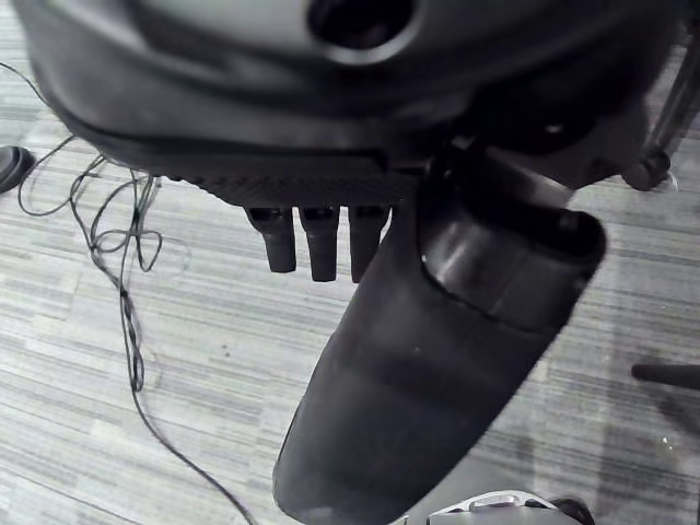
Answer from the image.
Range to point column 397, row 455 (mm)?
82 mm
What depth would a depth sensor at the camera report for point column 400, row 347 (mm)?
68 mm
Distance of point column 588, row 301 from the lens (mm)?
596 mm
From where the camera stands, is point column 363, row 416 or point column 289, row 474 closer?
Point column 363, row 416
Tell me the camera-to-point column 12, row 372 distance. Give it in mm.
735 mm
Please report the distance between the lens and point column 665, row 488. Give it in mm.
522 mm
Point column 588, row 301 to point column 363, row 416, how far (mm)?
656 mm
